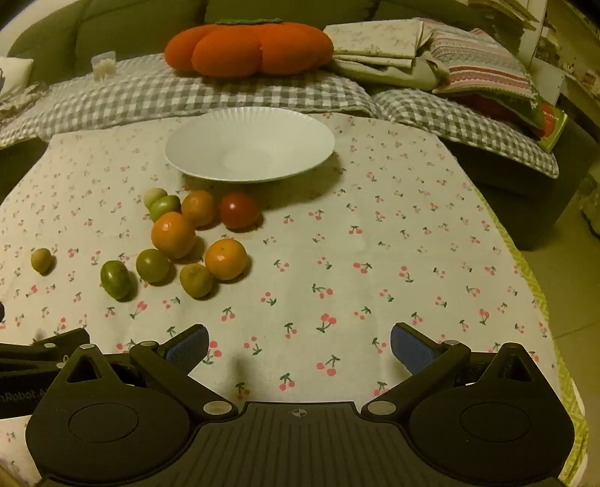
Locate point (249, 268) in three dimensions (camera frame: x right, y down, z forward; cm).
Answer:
(-4.4, 0.7, 23.6)

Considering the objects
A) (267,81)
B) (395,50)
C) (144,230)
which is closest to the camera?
(144,230)

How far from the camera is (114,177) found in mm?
312

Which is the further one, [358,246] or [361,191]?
[361,191]

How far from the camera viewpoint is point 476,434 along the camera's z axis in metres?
0.04

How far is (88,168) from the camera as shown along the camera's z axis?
0.33m

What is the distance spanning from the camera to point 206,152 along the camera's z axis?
0.33 m

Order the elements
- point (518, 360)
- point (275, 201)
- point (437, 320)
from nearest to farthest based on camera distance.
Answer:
point (518, 360) → point (437, 320) → point (275, 201)

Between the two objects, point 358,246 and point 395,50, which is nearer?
point 358,246

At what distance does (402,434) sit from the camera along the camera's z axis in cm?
4.7

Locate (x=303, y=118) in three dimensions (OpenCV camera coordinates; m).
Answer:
(0.003, -0.201, 0.365)

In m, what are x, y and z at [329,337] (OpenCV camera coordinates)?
(0.021, 0.058, 0.202)

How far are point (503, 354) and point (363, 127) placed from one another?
444 mm

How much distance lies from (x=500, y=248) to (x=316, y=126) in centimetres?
28.7

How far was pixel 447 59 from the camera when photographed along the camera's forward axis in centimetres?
48.3

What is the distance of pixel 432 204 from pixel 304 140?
0.612ft

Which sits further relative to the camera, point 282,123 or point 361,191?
point 282,123

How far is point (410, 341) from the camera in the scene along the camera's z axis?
10.8 cm

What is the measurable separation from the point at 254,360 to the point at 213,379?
32 mm

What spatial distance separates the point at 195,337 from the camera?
4.39 inches

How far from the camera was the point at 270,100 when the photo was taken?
43.3cm

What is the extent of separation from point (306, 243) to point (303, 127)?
19.6 centimetres

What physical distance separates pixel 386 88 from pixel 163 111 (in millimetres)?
501
